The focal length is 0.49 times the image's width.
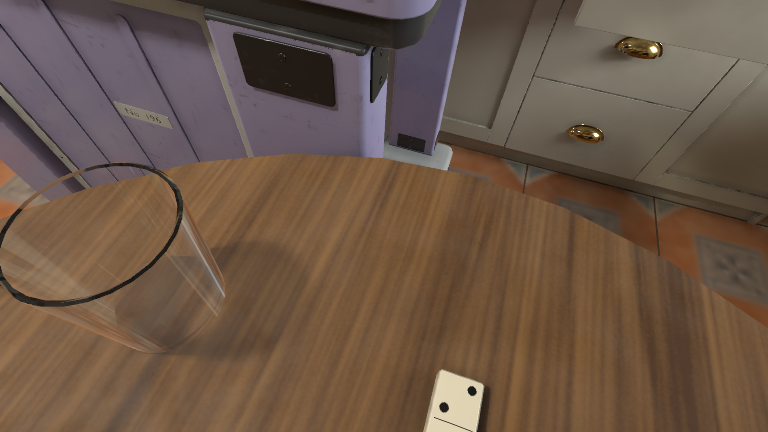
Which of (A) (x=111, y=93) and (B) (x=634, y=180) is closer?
(A) (x=111, y=93)

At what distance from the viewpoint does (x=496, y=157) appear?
4.267 ft

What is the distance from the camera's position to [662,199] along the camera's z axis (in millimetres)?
1224

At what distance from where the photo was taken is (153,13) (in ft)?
1.006

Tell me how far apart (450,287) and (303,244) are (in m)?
0.098

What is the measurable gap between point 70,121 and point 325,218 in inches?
16.95

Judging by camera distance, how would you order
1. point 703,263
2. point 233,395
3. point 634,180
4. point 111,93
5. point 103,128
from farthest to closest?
point 634,180, point 703,263, point 103,128, point 111,93, point 233,395

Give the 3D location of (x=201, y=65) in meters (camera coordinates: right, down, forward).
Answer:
(-0.158, -0.131, 0.335)

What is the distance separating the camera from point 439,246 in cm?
25.6

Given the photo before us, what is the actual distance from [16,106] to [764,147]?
1513mm

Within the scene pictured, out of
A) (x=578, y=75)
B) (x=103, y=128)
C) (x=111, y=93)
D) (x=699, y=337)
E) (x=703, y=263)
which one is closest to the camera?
(x=699, y=337)

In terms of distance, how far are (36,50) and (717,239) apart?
155.7 centimetres

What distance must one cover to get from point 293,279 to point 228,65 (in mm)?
174

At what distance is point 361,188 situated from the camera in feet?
0.924

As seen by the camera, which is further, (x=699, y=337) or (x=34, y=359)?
(x=699, y=337)

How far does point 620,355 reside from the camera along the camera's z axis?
21.9 cm

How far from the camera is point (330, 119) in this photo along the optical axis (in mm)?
303

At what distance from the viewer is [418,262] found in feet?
0.816

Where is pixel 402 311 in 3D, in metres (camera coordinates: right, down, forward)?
(0.011, 0.057, 0.229)

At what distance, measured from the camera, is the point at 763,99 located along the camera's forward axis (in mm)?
891

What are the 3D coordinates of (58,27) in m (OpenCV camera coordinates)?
(-0.297, -0.172, 0.352)

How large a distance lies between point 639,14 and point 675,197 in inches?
32.28

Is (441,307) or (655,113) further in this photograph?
(655,113)
